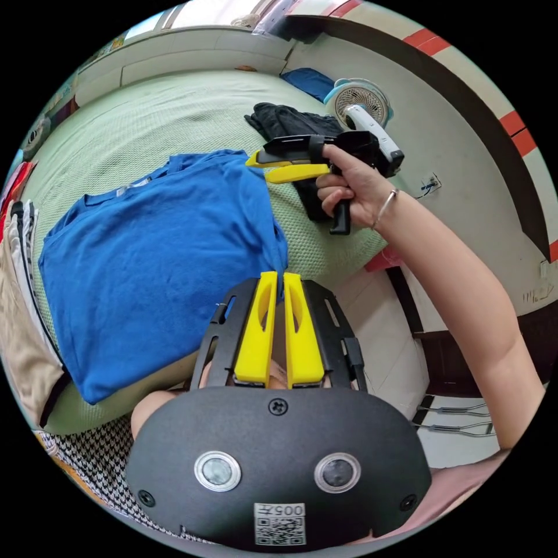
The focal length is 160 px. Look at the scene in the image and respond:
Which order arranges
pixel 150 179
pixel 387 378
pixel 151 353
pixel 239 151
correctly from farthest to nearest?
pixel 387 378, pixel 239 151, pixel 150 179, pixel 151 353

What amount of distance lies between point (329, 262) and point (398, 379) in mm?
1494

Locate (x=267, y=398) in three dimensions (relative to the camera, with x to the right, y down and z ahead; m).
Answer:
(-0.004, 0.040, 0.049)

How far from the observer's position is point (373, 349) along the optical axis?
101.0cm

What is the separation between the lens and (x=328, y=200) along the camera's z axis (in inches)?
8.25

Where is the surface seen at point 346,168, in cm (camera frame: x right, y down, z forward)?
(8.6, -15.0, 16.9)

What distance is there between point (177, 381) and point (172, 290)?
0.17 m

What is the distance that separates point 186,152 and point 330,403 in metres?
0.45

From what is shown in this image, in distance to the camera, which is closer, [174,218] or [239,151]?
[174,218]

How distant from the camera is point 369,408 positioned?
1.74 inches

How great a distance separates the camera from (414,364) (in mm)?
1188

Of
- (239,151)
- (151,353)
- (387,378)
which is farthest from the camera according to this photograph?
(387,378)

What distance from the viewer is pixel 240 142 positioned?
0.30m

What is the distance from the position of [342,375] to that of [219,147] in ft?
1.48

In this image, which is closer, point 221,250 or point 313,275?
point 221,250

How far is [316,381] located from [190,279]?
21.5 cm

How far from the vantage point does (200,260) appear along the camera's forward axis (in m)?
0.22

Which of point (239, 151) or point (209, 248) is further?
point (239, 151)

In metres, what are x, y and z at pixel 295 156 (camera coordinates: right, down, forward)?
(0.022, -0.180, 0.186)

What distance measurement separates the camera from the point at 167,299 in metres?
0.20

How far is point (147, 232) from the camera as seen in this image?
0.655ft

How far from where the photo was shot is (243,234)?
0.820 ft

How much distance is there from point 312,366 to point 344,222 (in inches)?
8.17
